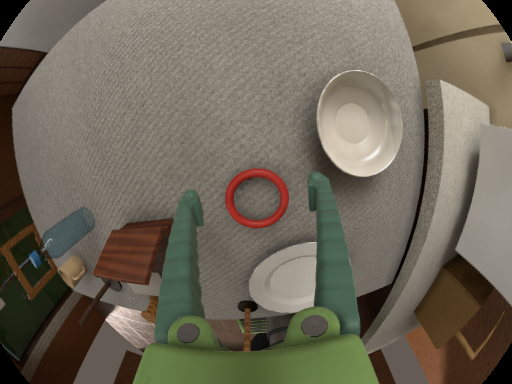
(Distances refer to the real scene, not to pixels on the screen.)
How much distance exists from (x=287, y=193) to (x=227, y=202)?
10.6 cm

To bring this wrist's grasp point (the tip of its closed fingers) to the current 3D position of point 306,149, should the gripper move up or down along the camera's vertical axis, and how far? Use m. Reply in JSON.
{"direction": "up", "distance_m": 0.078}

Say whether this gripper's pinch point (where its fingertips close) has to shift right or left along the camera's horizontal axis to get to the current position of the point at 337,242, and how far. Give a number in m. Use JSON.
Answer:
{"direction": "right", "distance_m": 0.050}

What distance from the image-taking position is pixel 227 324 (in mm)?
1674

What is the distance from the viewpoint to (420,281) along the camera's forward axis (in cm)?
36.8

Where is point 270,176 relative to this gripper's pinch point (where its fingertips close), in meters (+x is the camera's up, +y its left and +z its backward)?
(0.029, -0.027, -0.063)

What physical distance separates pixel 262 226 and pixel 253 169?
0.355ft

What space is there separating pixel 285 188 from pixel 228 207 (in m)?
0.106

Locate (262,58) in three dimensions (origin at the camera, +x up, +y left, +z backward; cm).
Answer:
(22.5, -1.1, -24.3)

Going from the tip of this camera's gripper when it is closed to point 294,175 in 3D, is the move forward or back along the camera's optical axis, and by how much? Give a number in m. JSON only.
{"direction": "forward", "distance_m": 0.080}

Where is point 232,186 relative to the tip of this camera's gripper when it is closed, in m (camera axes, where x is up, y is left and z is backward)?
(0.013, 0.037, -0.068)

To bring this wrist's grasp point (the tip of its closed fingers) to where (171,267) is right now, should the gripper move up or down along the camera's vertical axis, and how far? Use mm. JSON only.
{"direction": "down", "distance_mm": 41}

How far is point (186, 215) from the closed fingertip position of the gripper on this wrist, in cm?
9.7

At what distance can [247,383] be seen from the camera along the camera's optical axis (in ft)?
0.085

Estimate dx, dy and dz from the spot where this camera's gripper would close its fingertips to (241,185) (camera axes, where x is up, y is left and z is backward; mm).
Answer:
(15, 23, -84)

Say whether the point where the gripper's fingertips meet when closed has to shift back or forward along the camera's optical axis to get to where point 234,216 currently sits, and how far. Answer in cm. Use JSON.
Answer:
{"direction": "forward", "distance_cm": 8.7}

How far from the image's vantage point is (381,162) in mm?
267

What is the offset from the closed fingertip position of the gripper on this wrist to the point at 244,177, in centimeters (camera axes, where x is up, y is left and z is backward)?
(2.8, 1.6, -6.3)

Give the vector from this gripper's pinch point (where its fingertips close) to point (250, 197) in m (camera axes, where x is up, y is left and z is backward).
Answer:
(-0.006, 0.007, -0.092)

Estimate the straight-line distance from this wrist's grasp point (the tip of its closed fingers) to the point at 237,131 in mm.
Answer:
120
